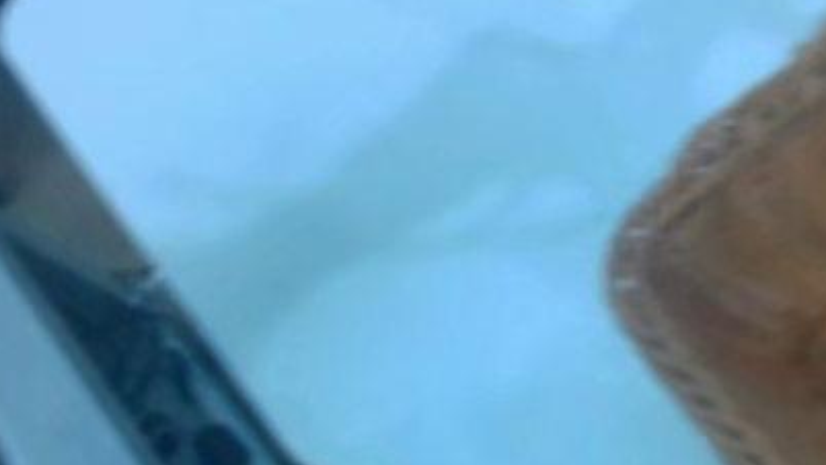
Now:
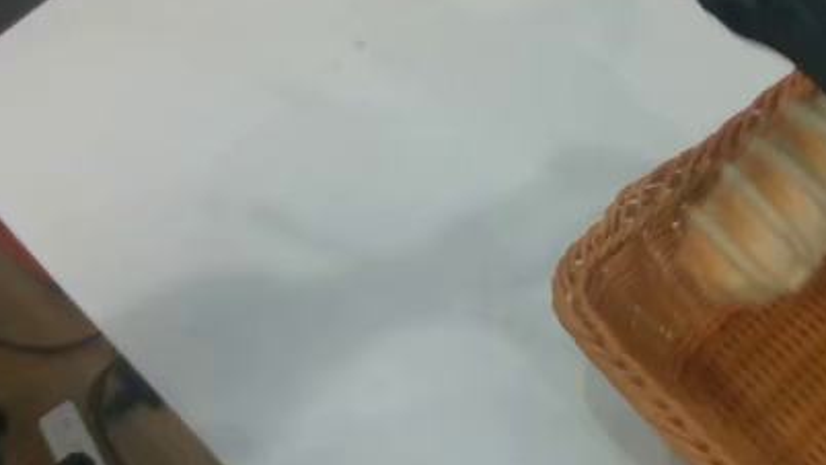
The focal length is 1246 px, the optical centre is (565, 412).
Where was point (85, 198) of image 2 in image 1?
[158, 128]
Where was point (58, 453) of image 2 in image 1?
hidden
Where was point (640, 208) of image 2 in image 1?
[720, 152]
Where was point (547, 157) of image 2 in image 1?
[654, 55]
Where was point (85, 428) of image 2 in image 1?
hidden
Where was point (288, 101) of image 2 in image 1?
out of view
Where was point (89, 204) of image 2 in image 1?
[162, 135]
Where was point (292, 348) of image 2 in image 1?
[360, 310]
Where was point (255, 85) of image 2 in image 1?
out of view
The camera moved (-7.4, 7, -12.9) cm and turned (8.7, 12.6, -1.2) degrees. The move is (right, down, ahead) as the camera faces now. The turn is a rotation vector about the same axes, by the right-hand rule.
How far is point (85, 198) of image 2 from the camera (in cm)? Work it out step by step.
Match in image 1: (158, 128)
Lens distortion: small
Without the rotation = (158, 128) rotated by (-8.7, -12.6, 1.2) degrees = (-155, 292)
Parallax in x = -155 − 85 = -240 px
Pixels from centre = -155 − 565 = -720 px
Depth = (focal length × move right − pixels from centre × move ahead) ÷ parallax = (1246 × (-7.4) − (-720) × (-12.9)) ÷ (-240) = (-9220.4 − 9288) ÷ (-240) = -18508.4 ÷ (-240) = 77.1 cm
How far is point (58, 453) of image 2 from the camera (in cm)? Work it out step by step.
Match in image 1: hidden, so can't triangulate
Estimated depth ≈ 177.5 cm
